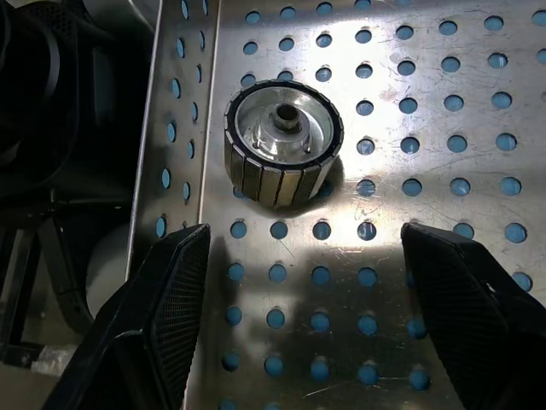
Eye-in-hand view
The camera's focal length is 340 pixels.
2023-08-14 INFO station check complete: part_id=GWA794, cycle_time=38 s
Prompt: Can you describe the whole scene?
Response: A cylindrical metal part with ribbed sides and an open top rests on a shiny metal sheet full of round holes. Two dark gripper fingers reach in from the bottom of the view, one on each side. Dark equipment stands in the shadows on the left.

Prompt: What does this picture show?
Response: A round, ridged metal part with a hollow top sits on a perforated metal surface, with two black gripper fingers in the foreground.

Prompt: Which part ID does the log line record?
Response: The log line records the part ID GWA794.

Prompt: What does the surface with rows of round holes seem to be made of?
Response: It seems to be made of shiny metal.

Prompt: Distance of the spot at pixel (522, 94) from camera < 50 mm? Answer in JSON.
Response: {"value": false}

